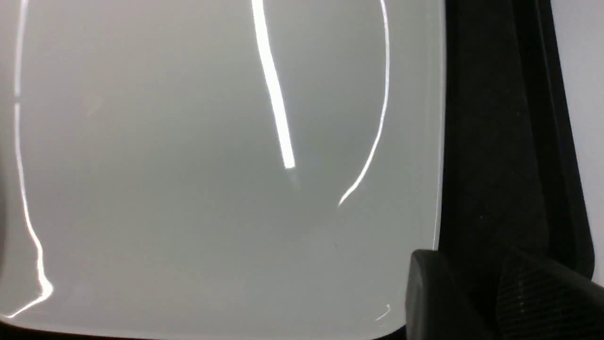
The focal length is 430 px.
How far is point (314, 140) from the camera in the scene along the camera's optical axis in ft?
0.628

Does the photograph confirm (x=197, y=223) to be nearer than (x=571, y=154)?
No

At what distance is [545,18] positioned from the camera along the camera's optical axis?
0.177m

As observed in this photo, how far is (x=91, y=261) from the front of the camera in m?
0.218

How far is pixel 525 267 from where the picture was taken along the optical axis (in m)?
0.104

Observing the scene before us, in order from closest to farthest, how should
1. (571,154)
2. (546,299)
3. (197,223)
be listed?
(546,299) < (571,154) < (197,223)

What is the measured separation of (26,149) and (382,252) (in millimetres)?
186

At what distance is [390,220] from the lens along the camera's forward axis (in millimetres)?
182

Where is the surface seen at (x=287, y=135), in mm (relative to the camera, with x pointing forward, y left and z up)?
(196, 7, 18)

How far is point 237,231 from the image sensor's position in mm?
205

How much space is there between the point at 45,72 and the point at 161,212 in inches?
3.77

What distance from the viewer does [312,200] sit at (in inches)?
7.49

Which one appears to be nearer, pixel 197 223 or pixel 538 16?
pixel 538 16

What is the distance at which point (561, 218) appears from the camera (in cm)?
16.8

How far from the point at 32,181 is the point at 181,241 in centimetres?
8.4

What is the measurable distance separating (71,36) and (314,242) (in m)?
0.164

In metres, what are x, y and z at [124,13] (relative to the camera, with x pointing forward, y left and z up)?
(0.219, 0.092, 0.083)

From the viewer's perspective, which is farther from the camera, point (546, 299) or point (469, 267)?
point (469, 267)

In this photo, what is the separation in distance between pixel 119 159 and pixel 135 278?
0.199ft

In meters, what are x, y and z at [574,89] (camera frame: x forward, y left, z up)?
(0.178, -0.113, 0.036)

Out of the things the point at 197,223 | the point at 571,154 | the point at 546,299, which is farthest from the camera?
the point at 197,223

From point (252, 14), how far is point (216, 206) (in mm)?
94

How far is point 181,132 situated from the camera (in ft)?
0.699
